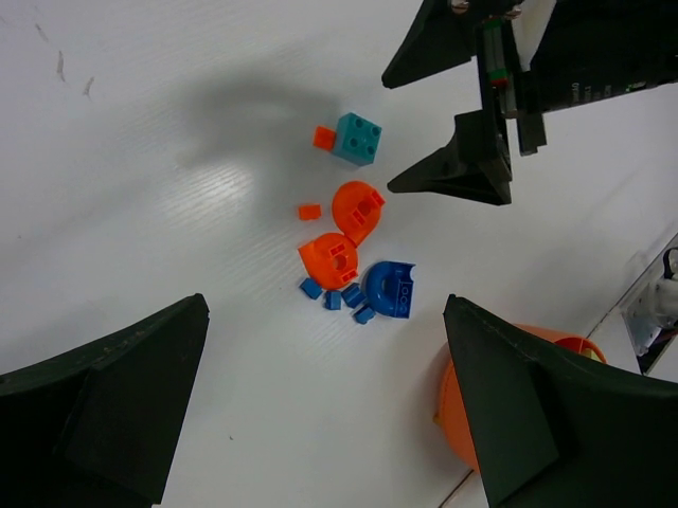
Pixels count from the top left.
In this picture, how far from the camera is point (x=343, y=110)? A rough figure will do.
about 35 cm
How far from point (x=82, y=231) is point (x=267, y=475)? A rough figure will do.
about 23 cm
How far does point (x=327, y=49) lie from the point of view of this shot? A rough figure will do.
about 34 cm
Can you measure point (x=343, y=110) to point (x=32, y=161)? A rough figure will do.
about 22 cm
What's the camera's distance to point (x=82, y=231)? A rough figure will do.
about 26 cm
